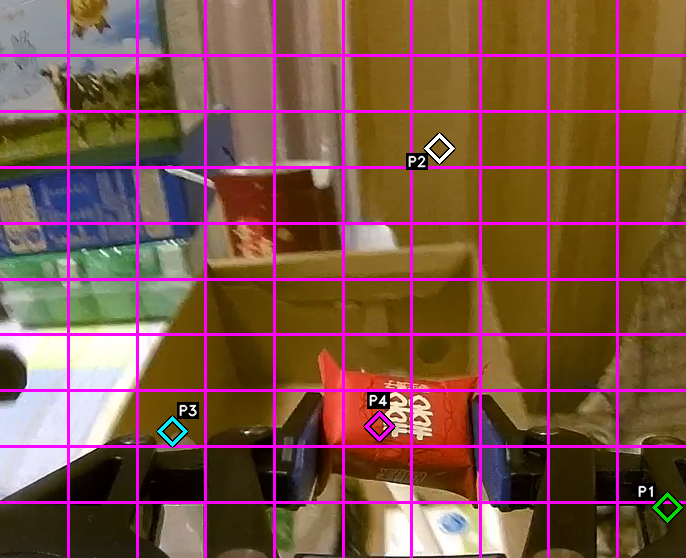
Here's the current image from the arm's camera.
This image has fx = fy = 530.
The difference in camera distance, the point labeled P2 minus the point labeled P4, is 599 mm.
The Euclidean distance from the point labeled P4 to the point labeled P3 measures 264 mm.
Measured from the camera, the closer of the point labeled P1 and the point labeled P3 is the point labeled P1.
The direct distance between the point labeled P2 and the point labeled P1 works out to 688 mm.
